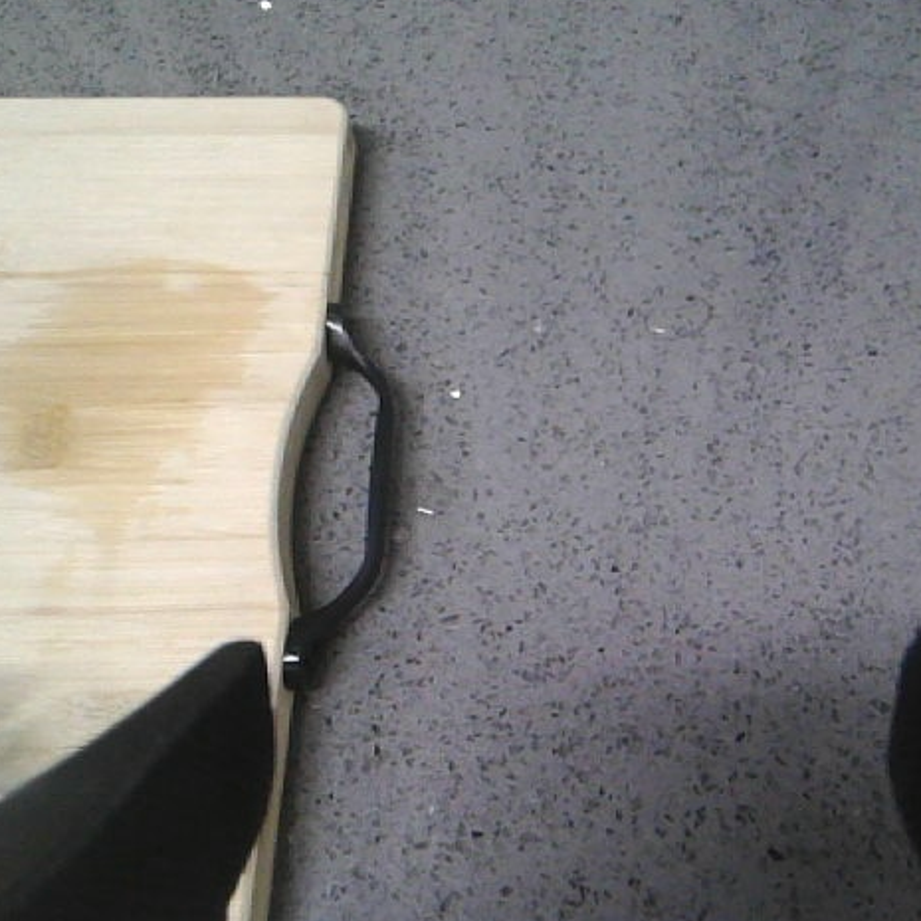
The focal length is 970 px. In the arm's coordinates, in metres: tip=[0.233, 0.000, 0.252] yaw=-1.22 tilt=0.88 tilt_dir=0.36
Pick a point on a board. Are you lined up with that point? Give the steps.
Board: at (151, 242)
Where the gripper would land if lowered straight down: (617, 850)
Gap right in the picture ~ -0.134 m
Gap up in the picture ~ 0.173 m
Picture right, in the arm's axes = (cos(yaw), sin(yaw)) = (cos(-1.22), sin(-1.22)) = (0.344, -0.939)
Picture up, in the arm's axes = (-sin(yaw), cos(yaw)) = (0.939, 0.344)
Move = gap right * picture right + gap up * picture up = -0.134 * (0.344, -0.939) + 0.173 * (0.939, 0.344) = (0.116, 0.185) m
New position = tip + move = (0.233, 0.000) + (0.116, 0.185) = (0.349, 0.185) m
Length of the move = sqrt(0.116**2 + 0.185**2) = 0.218 m
Lined up (within 0.02 m)? 0.218 >= 0.02, so no
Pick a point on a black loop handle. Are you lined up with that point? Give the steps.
Black loop handle: at (309, 628)
Where the gripper would land if lowered straight down: (617, 850)
Gap right in the picture ~ -0.076 m
Gap up in the picture ~ 0.052 m
Picture right, in the arm's axes = (cos(yaw), sin(yaw)) = (cos(-1.22), sin(-1.22)) = (0.344, -0.939)
Picture up, in the arm's axes = (-sin(yaw), cos(yaw)) = (0.939, 0.344)
Move = gap right * picture right + gap up * picture up = -0.076 * (0.344, -0.939) + 0.052 * (0.939, 0.344) = (0.023, 0.089) m
New position = tip + move = (0.233, 0.000) + (0.023, 0.089) = (0.256, 0.089) m
Length of the move = sqrt(0.023**2 + 0.089**2) = 0.092 m
Lined up (within 0.02 m)? 0.092 >= 0.02, so no
